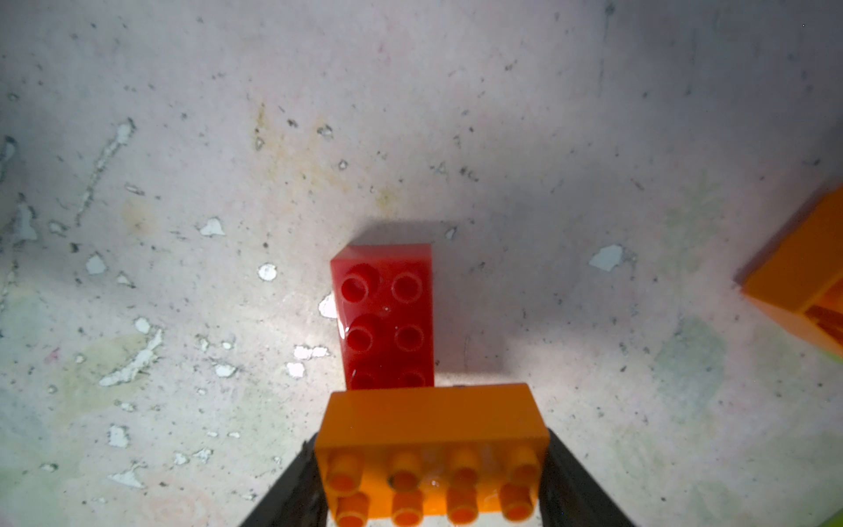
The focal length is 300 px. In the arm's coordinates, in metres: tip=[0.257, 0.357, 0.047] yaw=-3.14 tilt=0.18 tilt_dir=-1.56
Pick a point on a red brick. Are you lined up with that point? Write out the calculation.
Red brick: at (384, 314)
Going straight down, the gripper lands at: (426, 440)
Offset right in the image ~ -0.014 m
Offset up in the image ~ 0.036 m
Image right, in the arm's axes = (cos(yaw), sin(yaw)) = (cos(-3.14), sin(-3.14)) = (-1.000, -0.002)
Image up, in the arm's axes = (-sin(yaw), cos(yaw)) = (0.002, -1.000)
Move = offset right * image right + offset up * image up = -0.014 * (-1.000, -0.002) + 0.036 * (0.002, -1.000) = (0.014, -0.036) m
Goal = tip + move = (0.257, 0.357) + (0.014, -0.036) = (0.271, 0.321) m
Length of the move = sqrt(0.014**2 + (-0.036)**2) = 0.039 m
Lined up (within 0.02 m)? 0.039 >= 0.02, so no
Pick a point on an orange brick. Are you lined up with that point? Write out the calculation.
Orange brick: at (431, 429)
Going straight down, the gripper lands at: (426, 440)
Offset right in the image ~ 0.001 m
Offset up in the image ~ 0.015 m
Image right, in the arm's axes = (cos(yaw), sin(yaw)) = (cos(-3.14), sin(-3.14)) = (-1.000, -0.002)
Image up, in the arm's axes = (-sin(yaw), cos(yaw)) = (0.002, -1.000)
Move = offset right * image right + offset up * image up = 0.001 * (-1.000, -0.002) + 0.015 * (0.002, -1.000) = (-0.001, -0.015) m
Goal = tip + move = (0.257, 0.357) + (-0.001, -0.015) = (0.256, 0.342) m
Length of the move = sqrt((-0.001)**2 + (-0.015)**2) = 0.015 m
Lined up (within 0.02 m)? 0.015 < 0.02, so yes
